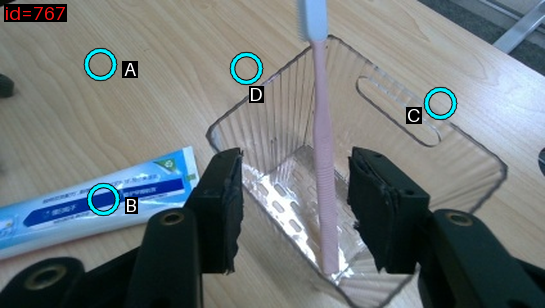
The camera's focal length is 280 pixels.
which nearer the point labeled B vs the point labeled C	the point labeled B
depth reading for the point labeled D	29.5 cm
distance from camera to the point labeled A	30.0 cm
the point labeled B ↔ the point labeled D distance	18.1 cm
